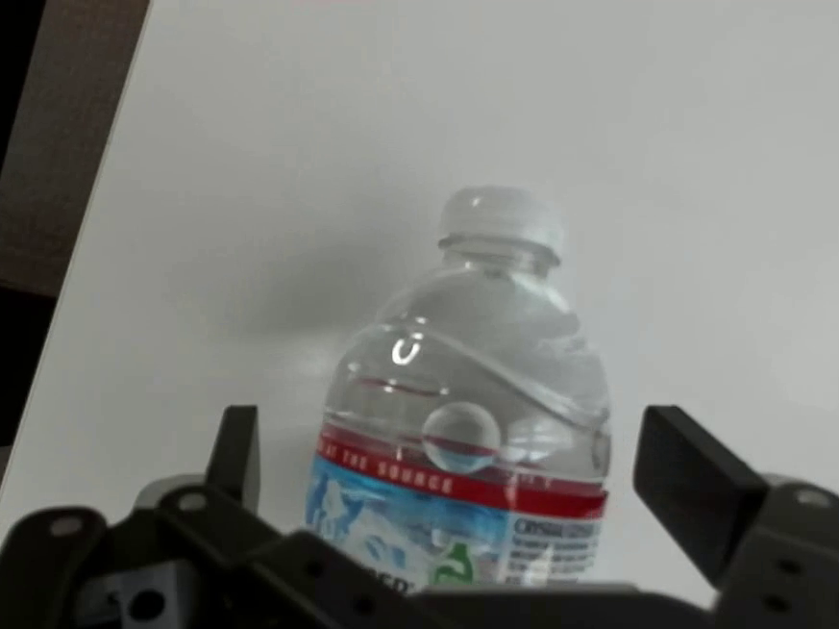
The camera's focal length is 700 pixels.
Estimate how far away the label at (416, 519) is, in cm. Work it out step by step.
Real size ≈ 6.0 cm
Edge pixels: (308, 495), (592, 558)
Size in the image = √((592 − 308)² + (558 − 495)²) = 291 px
Distance from the camera = focal length × real size / size in the image = 700 × 6.0 / 291 = 14.4 cm
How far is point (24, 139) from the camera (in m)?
1.13
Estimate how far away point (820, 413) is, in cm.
17.8
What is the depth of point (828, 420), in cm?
17.8
